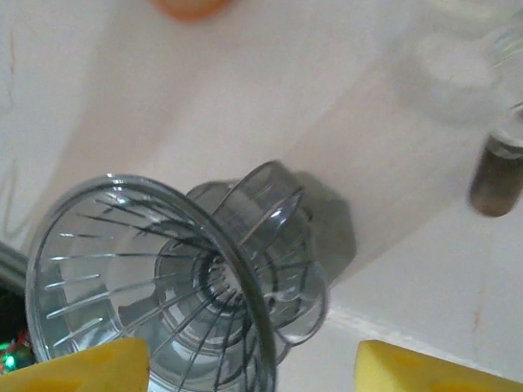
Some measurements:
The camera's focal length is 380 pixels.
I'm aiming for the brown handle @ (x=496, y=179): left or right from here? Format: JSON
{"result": "right"}
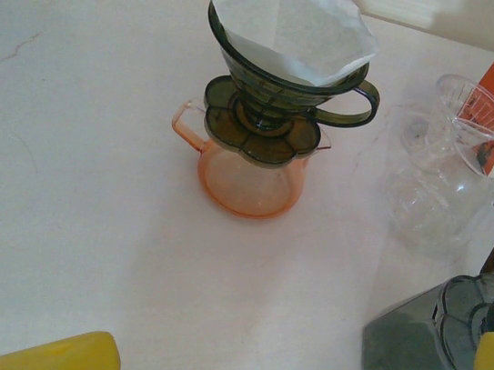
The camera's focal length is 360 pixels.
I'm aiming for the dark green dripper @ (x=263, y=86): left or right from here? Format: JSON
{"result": "left"}
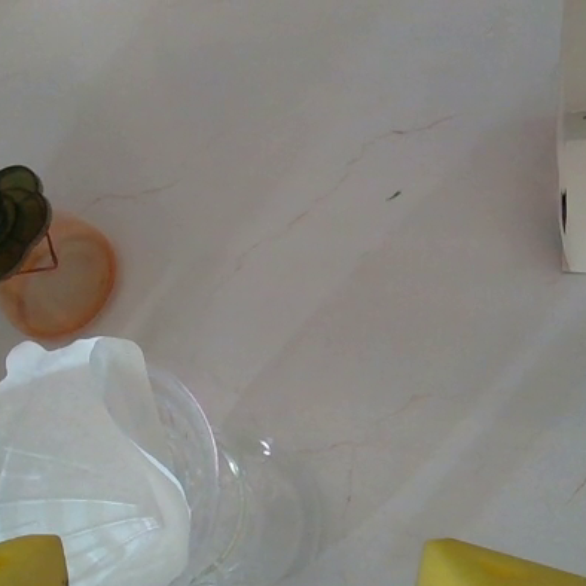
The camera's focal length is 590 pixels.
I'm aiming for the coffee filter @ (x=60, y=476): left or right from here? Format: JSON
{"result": "left"}
